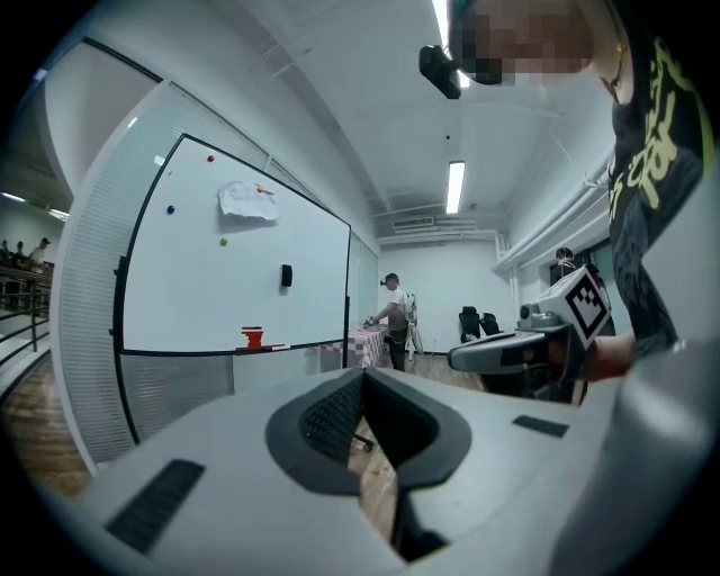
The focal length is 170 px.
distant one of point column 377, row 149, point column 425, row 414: point column 377, row 149
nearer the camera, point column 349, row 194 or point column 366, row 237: point column 349, row 194
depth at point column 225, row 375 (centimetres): 90
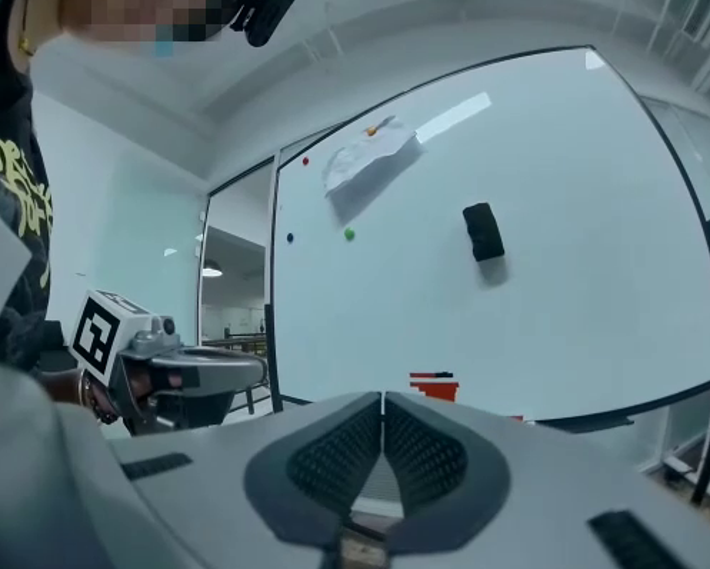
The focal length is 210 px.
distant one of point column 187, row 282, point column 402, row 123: point column 187, row 282
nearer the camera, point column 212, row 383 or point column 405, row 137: point column 212, row 383
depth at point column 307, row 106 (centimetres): 148
